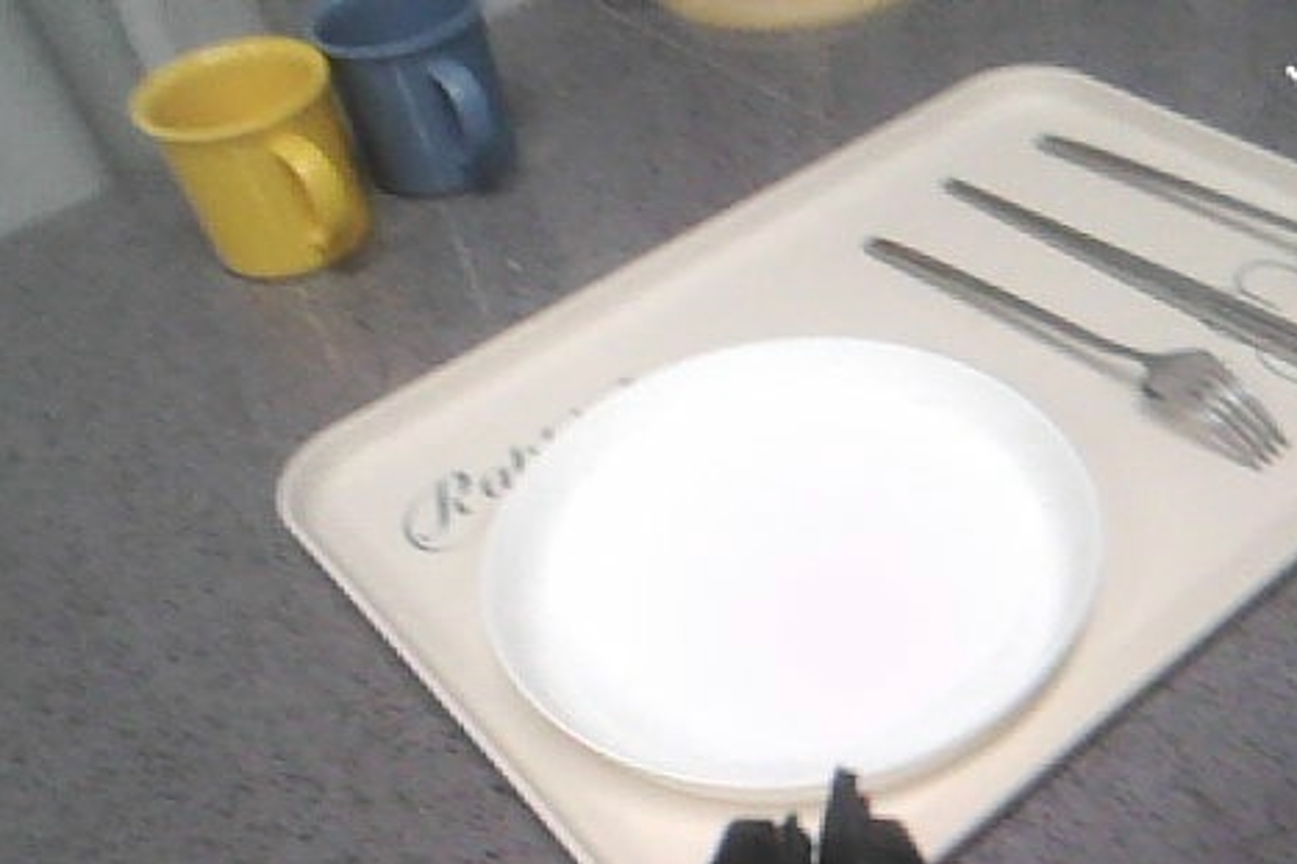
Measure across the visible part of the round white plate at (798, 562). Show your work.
Actual size ≈ 18.1 cm
Edge pixels: (486, 623), (1098, 509)
Size in pixels = √((1098 − 486)² + (623 − 509)²) = 623 px
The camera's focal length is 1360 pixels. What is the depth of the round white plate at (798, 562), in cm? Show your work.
Distance = focal length × actual size ÷ size in pixels = 1360 × 18.1 ÷ 623 = 39.5 cm
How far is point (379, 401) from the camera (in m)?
0.507
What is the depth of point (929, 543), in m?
0.416
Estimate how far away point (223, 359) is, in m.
0.537
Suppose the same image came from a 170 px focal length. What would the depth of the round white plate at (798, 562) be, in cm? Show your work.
Distance = focal length × actual size ÷ size in pixels = 170 × 18.1 ÷ 623 = 4.9 cm
